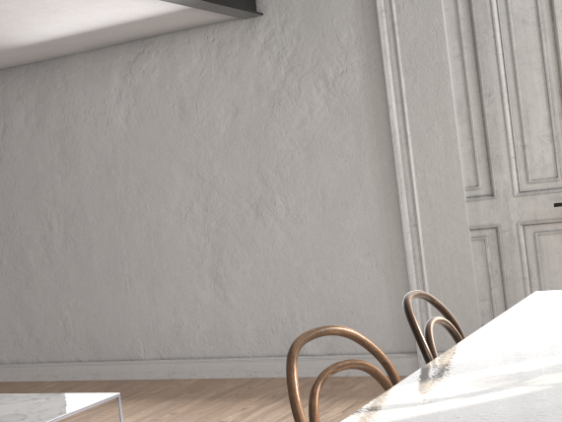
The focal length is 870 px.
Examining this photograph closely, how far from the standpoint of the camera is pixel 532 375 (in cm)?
189

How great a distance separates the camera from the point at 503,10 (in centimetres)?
511

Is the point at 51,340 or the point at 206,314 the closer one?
the point at 206,314

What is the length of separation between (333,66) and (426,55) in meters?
0.65

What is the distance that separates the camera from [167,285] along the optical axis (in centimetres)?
647

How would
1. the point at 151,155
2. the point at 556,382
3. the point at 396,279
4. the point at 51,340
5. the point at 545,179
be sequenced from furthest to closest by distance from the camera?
the point at 51,340
the point at 151,155
the point at 396,279
the point at 545,179
the point at 556,382

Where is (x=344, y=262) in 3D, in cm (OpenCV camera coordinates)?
(42, 34, 573)

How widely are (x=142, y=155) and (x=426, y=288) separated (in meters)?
2.36

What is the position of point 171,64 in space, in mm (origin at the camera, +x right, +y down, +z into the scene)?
(-780, -1046, 6307)

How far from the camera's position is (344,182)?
568 centimetres

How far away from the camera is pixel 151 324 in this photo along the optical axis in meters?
6.57

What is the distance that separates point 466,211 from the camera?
530 cm

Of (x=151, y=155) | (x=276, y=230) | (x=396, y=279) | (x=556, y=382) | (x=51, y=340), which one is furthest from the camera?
(x=51, y=340)

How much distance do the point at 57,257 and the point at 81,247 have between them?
0.25 m

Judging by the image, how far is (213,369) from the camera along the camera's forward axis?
20.6 ft

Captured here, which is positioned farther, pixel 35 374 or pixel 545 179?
pixel 35 374

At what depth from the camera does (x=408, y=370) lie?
5.53 m

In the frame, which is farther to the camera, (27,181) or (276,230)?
(27,181)

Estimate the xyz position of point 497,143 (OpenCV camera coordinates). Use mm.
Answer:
(1304, -406, 5171)

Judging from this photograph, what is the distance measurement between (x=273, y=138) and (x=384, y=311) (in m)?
1.37

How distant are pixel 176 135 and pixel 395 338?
2.14 meters

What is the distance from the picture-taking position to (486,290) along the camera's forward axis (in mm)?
5299

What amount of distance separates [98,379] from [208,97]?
2.32 meters
